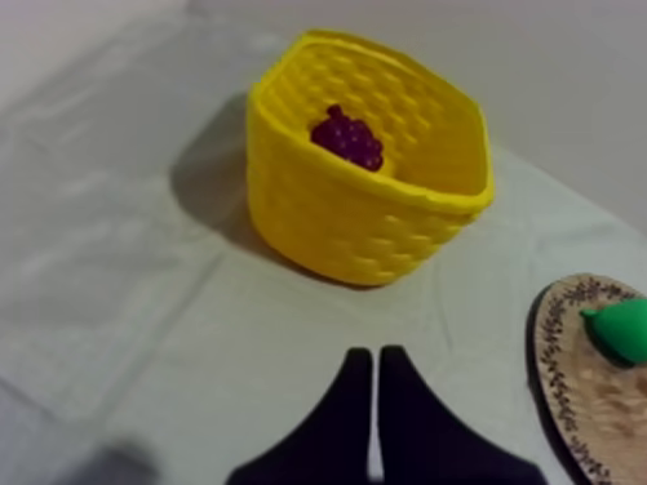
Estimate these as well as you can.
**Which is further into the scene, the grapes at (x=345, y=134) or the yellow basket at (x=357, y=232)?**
grapes

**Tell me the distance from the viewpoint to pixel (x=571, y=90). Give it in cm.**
58.2

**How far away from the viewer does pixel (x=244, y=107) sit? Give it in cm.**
53.1

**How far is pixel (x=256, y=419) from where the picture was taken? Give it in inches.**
11.5

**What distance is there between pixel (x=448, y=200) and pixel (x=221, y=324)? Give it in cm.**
17.4

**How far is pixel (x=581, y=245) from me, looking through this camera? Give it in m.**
0.555

